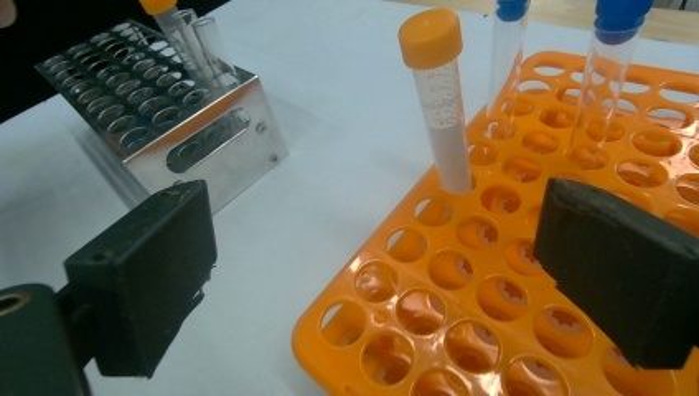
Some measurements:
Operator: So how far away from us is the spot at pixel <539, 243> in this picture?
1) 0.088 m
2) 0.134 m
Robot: 1
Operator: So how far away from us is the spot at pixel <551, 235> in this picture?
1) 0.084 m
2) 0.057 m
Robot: 1
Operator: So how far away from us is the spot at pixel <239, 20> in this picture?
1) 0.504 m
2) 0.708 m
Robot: 1
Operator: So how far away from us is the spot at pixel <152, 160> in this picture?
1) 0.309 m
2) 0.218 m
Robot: 2
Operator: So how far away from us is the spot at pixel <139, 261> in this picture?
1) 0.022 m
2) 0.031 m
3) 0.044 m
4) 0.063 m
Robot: 4
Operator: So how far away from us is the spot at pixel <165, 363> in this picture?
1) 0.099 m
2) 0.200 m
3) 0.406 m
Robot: 2
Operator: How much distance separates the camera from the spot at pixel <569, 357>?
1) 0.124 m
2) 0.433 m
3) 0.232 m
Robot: 1
